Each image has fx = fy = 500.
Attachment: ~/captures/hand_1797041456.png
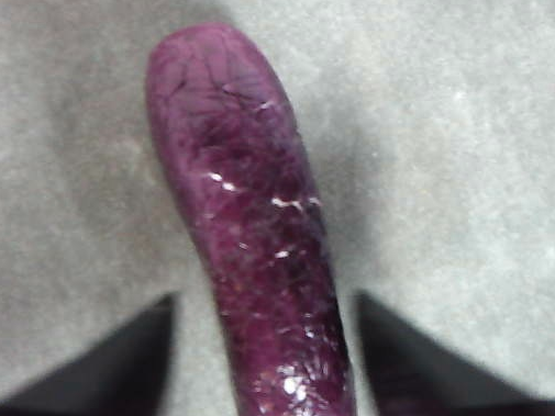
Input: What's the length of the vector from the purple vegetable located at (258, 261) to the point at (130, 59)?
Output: 8.1cm
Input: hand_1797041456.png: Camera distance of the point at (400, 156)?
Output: 16.7cm
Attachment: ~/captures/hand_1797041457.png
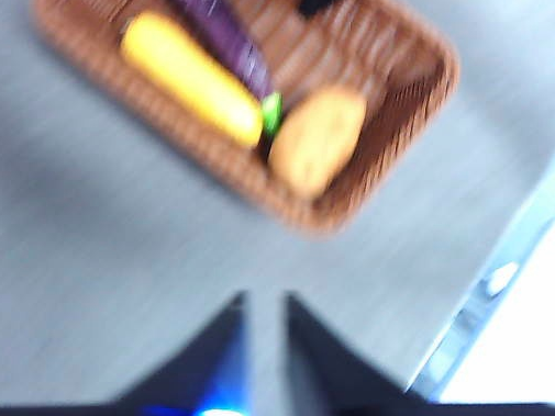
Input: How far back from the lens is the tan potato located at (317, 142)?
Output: 45.4cm
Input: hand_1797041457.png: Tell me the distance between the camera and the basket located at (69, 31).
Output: 43.6cm
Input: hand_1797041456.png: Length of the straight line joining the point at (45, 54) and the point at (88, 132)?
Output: 2.7cm
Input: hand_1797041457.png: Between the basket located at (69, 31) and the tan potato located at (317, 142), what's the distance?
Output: 23.9cm
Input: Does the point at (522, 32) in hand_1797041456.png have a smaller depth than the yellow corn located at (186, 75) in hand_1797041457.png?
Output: Yes
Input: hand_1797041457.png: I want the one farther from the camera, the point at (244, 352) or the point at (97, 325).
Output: The point at (97, 325)
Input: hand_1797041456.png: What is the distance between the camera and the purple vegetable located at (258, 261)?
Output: 11.8cm
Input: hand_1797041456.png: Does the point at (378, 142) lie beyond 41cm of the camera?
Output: No
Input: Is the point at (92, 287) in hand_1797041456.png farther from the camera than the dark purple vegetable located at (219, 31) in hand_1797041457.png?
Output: No
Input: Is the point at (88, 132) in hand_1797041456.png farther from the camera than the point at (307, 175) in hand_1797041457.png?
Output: No
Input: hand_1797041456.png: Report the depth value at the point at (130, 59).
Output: 15.5cm
